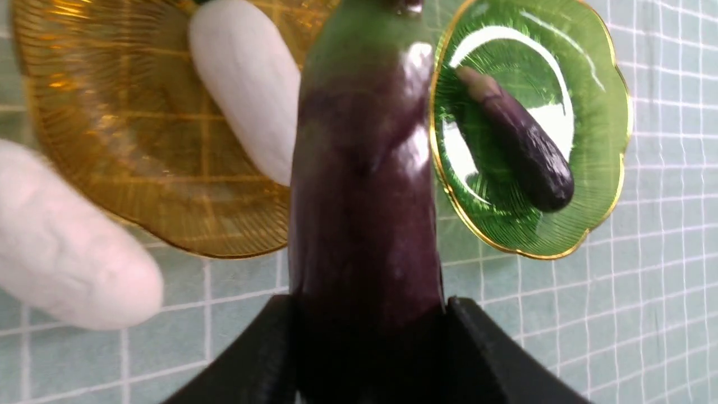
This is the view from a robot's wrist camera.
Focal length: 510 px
Q: depth of point <548, 239>
Report lengths in m.
A: Point <548, 239> sits about 0.435m away.
Q: How far off is point <257, 205> from whoever took this picture, in m?
A: Its depth is about 0.324m.
Q: Looking at this photo, is point <350, 144> or point <548, 175> farther from where the picture was taken?
A: That would be point <548, 175>.
Q: Out of point <32, 162> and point <147, 374>, which one is the farther away?
A: That's point <147, 374>.
Q: Depth to point <510, 287>, please. Report lengths in m.
A: Point <510, 287> sits about 0.460m away.
Q: Say how far point <147, 374> is from point <350, 144>. Report lengths in m.
A: I'd say 0.262m.
